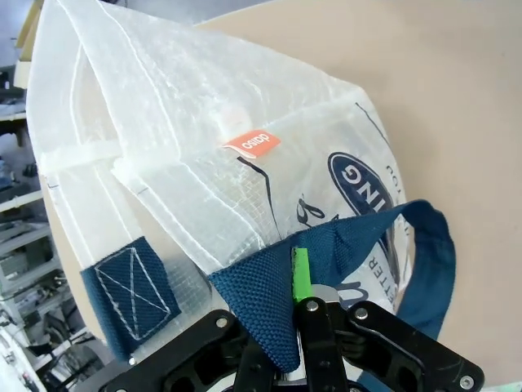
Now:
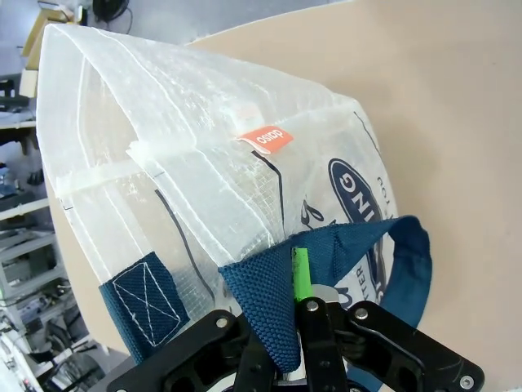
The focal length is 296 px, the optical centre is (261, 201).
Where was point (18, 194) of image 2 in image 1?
[13, 186]
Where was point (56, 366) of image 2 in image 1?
[55, 358]
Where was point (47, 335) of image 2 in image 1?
[46, 327]
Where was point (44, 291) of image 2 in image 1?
[41, 283]
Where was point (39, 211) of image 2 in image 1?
[35, 202]
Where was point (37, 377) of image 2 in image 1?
[37, 370]
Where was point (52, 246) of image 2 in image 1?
[48, 237]
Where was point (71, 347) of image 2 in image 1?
[69, 339]
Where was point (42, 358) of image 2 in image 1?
[41, 350]
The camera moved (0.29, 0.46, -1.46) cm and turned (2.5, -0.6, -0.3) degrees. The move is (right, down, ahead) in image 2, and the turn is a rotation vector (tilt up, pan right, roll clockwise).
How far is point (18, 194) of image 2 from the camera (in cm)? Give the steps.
Match in image 1: (13, 186)
Lens distortion: too large to triangulate
Estimated depth ~ 224.1 cm
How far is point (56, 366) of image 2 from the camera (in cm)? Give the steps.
Match in image 1: (55, 358)
Lens distortion: too large to triangulate
Estimated depth ~ 170.3 cm
